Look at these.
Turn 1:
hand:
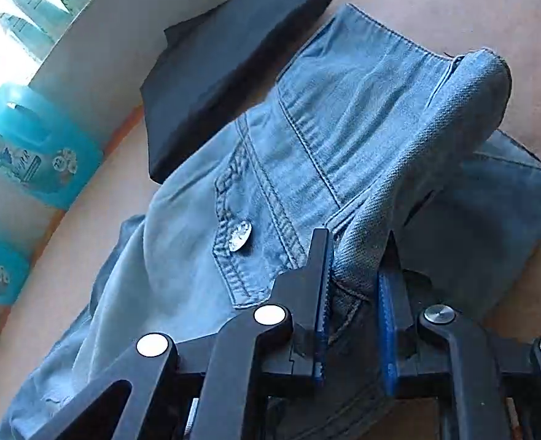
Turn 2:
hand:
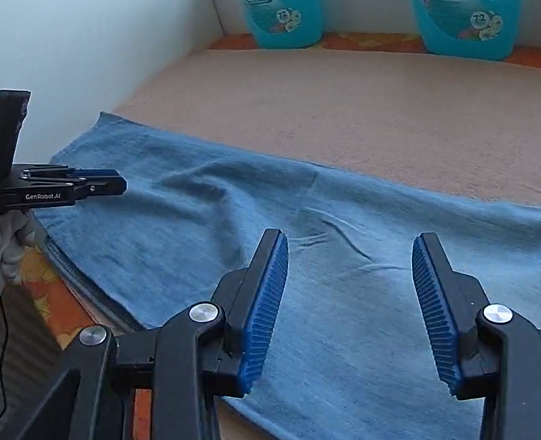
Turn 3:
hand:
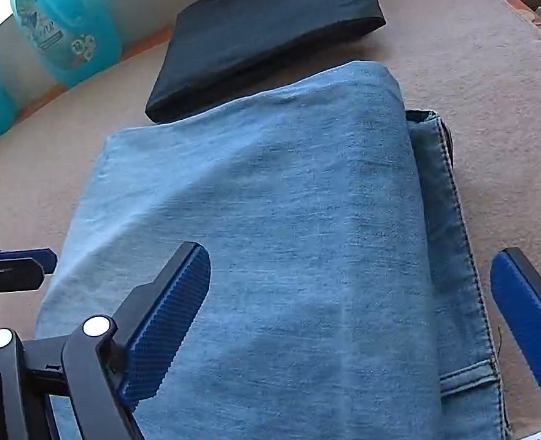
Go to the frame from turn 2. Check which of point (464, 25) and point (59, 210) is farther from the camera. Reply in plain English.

Point (59, 210).

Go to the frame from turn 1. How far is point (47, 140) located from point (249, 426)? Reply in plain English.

Approximately 59.4 cm.

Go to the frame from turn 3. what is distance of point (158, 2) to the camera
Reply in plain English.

About 52.2 cm.

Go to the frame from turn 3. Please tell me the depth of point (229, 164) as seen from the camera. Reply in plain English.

19.6 cm, roughly.

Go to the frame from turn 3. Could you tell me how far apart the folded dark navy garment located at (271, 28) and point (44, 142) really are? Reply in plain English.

approx 38.5 cm

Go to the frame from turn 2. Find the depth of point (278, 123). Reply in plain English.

Depth: 45.7 cm.

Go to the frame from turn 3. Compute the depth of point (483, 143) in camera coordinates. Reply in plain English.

The depth is 21.3 cm.

